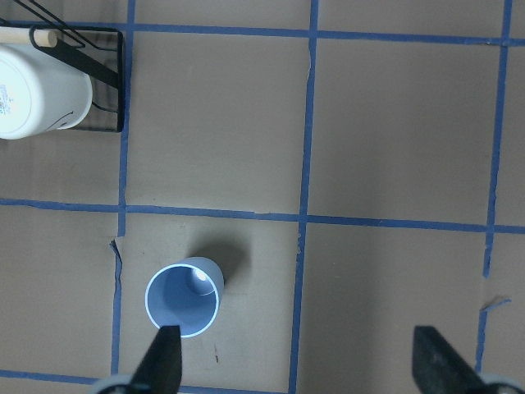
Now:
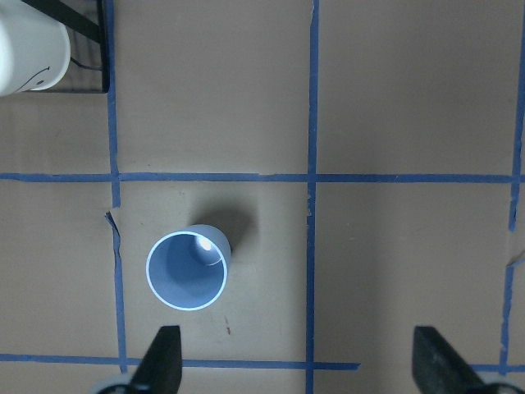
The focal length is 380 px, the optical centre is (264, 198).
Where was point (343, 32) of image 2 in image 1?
[335, 90]
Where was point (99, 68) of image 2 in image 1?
[115, 110]
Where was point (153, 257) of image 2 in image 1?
[152, 286]
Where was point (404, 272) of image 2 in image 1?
[385, 311]
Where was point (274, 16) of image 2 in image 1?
[275, 73]
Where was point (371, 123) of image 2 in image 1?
[358, 172]
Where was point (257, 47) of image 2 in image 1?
[259, 99]
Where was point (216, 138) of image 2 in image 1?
[216, 177]
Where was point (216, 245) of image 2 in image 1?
[211, 277]
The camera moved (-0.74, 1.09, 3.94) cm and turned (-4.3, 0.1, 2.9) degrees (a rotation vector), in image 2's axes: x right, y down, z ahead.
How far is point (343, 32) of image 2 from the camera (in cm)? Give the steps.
Match in image 1: (335, 90)
Lens distortion: small
Without the rotation = (335, 90) rotated by (4.3, -0.1, -2.9) degrees = (330, 55)
Shift in y = 55 - 32 = 23 px
Pixels from centre = 55 - 198 = -143 px
Depth = (focal length * move down - pixels from centre * move ahead) / shift = (380 * 1.09 - (-143) * 3.94) / 23 = (414.2 - (-563.42)) / 23 = 977.62 / 23 = 42.5 cm
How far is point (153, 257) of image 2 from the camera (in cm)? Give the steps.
Match in image 1: (152, 286)
Lens distortion: small
Without the rotation = (152, 286) rotated by (4.3, -0.1, -2.9) degrees = (157, 262)
Shift in y = 262 - 257 = 5 px, too small to triangulate
Estimated depth: about 37.4 cm
